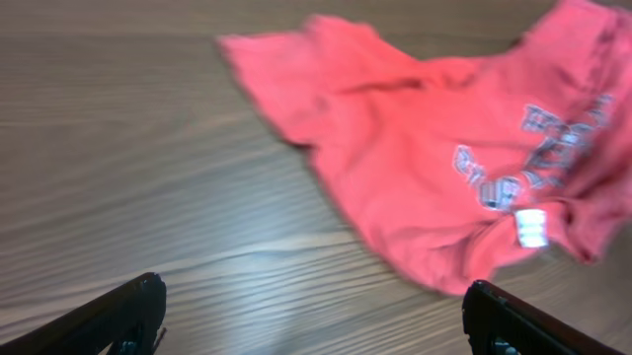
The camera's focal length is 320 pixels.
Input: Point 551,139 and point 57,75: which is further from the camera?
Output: Point 551,139
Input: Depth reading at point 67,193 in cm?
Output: About 22.5 cm
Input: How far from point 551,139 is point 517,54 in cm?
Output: About 13.3 cm
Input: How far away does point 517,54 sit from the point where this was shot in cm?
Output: About 44.9 cm
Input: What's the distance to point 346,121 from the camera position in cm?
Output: About 32.1 cm
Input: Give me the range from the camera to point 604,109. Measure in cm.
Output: About 43.7 cm
